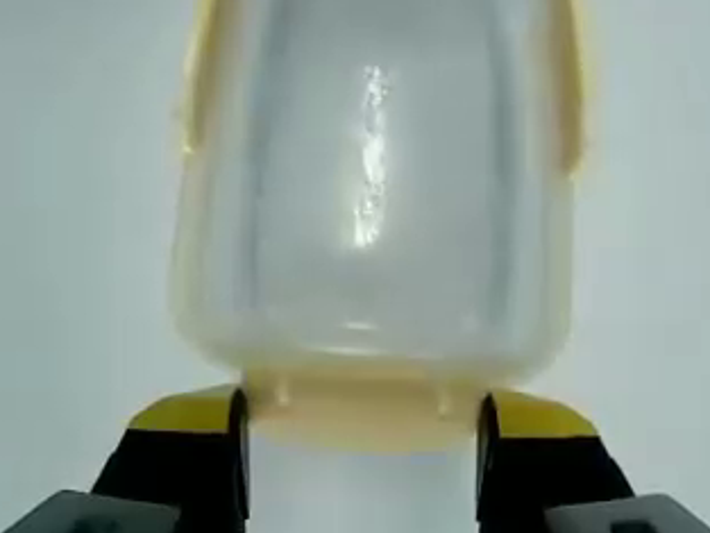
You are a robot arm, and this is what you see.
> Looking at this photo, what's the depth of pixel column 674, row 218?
0.188 m
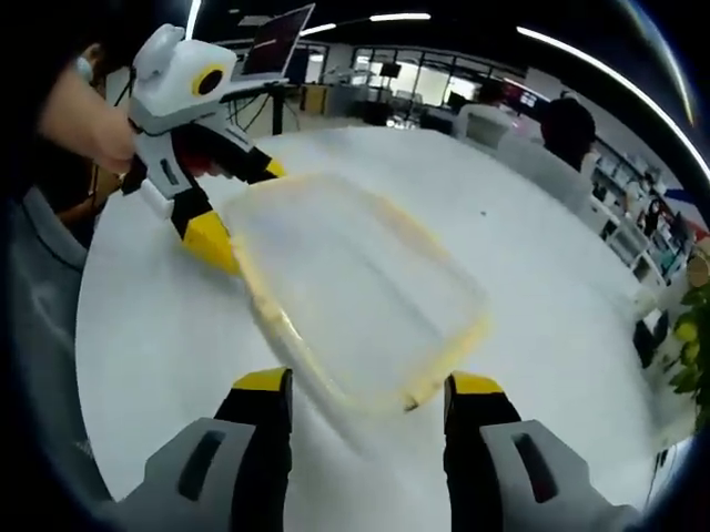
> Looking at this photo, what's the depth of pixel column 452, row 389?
0.083 m
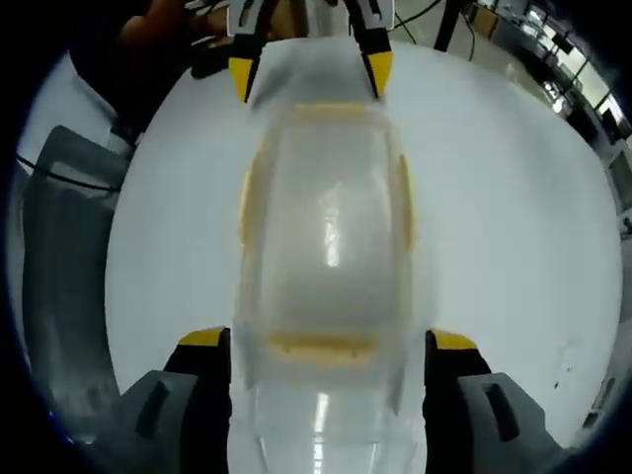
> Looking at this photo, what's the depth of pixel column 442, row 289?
0.126 m
